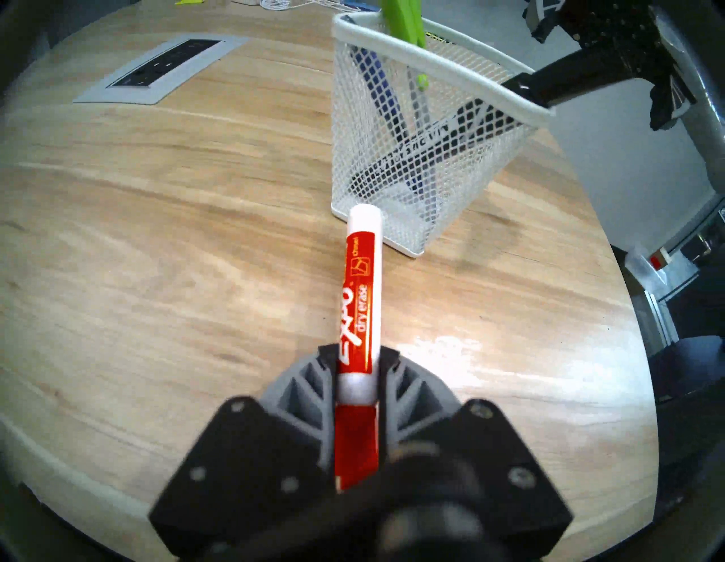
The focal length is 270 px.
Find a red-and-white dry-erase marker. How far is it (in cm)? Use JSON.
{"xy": [358, 358], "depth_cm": 10.6}
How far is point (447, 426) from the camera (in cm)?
7.0
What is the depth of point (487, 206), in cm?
23.7
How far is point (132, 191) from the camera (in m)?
0.16
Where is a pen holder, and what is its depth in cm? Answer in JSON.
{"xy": [426, 121], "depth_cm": 11.2}
